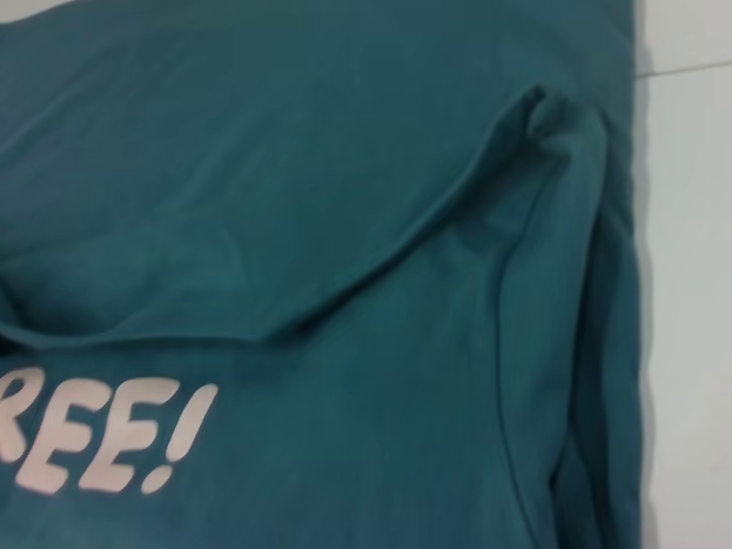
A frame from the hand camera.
(1) checking depth order, the surface at (572,145) or the surface at (374,187) nearer the camera?
[1] the surface at (374,187) [2] the surface at (572,145)
Solution: [2] the surface at (572,145)
(2) Tell me the distance from the camera to the surface at (78,40).
[1] 250.9 centimetres [2] 55.3 centimetres [3] 151.5 centimetres [4] 91.5 centimetres
Solution: [2] 55.3 centimetres
(3) I'd like the distance from the camera to the surface at (537,42).
[1] 35.8 centimetres [2] 23.7 centimetres
Solution: [1] 35.8 centimetres
(4) More than 40 centimetres between the camera and the surface at (564,341)?
[1] No [2] Yes
Solution: [1] No
(5) Work out how far the surface at (455,449) is from the camera's viewpoint.
[1] 15.4 centimetres [2] 9.1 centimetres [3] 5.4 centimetres [4] 26.0 centimetres
Solution: [4] 26.0 centimetres
(6) Give me the depth of the surface at (61,417).
[1] 142.8 centimetres [2] 33.1 centimetres [3] 68.8 centimetres
Solution: [2] 33.1 centimetres
(7) Distance from the surface at (455,449) to the surface at (537,42)?
[1] 13.4 centimetres [2] 8.5 centimetres [3] 33.3 centimetres [4] 21.1 centimetres
Solution: [4] 21.1 centimetres
(8) Let me check the distance from the surface at (572,145) to the surface at (374,187).
[1] 14.5 centimetres [2] 21.9 centimetres [3] 9.7 centimetres [4] 6.4 centimetres
Solution: [3] 9.7 centimetres
